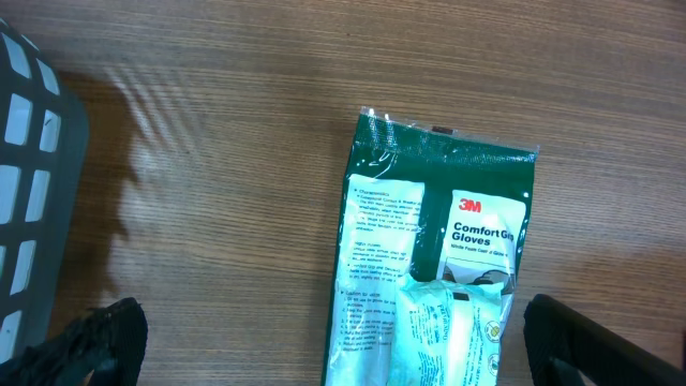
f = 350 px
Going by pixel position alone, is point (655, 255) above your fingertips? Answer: yes
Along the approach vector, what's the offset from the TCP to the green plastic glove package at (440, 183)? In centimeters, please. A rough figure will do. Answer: 14
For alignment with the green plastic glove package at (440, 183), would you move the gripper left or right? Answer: right
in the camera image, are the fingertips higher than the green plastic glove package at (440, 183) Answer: no
